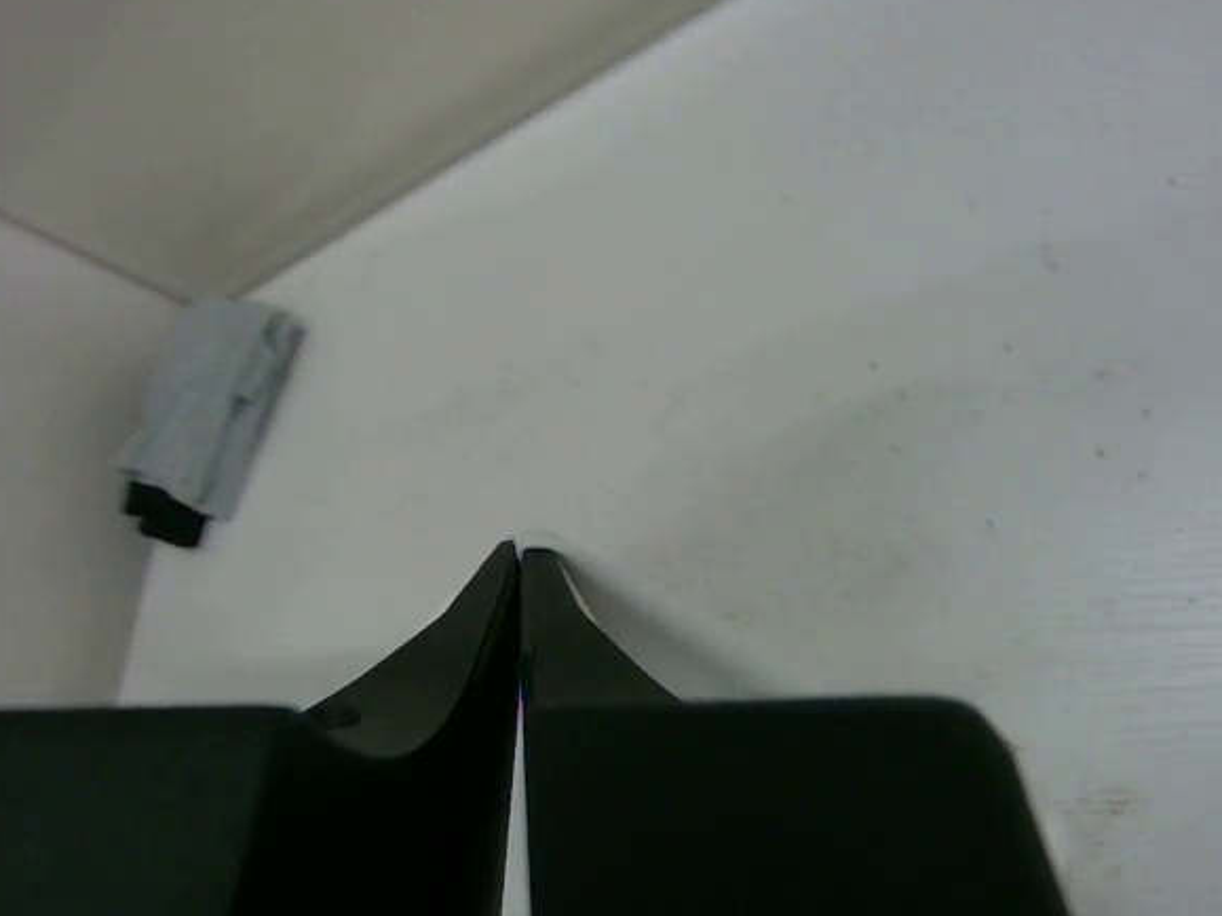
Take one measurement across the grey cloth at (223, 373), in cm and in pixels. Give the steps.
Actual size ~ 18.2 cm
Edge pixels: (171, 494), (254, 303)
Size in pixels = sqrt((254 - 171)**2 + (494 - 303)**2) = 208 px
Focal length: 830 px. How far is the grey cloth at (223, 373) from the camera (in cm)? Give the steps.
Depth = focal length * actual size / size in pixels = 830 * 18.2 / 208 = 72.6 cm
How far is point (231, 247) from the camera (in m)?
0.812
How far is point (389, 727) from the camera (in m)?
0.073
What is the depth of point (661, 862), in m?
0.030
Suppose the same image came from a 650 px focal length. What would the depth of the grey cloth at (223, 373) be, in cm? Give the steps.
Depth = focal length * actual size / size in pixels = 650 * 18.2 / 208 = 56.9 cm
